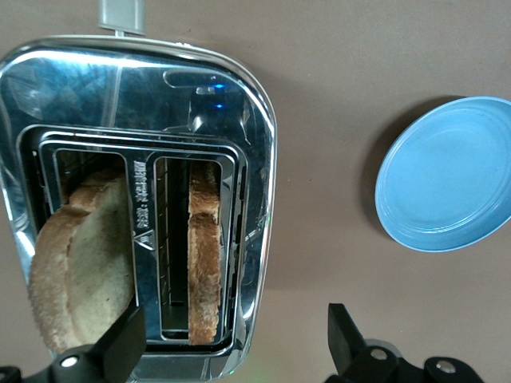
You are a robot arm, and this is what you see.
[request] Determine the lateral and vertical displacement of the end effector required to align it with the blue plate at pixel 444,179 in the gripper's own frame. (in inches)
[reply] Right 9.5 inches / up 2.4 inches.
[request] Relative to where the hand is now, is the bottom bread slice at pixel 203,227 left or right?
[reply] Left.
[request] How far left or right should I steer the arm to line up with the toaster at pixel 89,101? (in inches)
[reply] Left 2.8 inches.
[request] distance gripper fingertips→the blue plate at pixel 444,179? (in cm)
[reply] 33.3 centimetres.
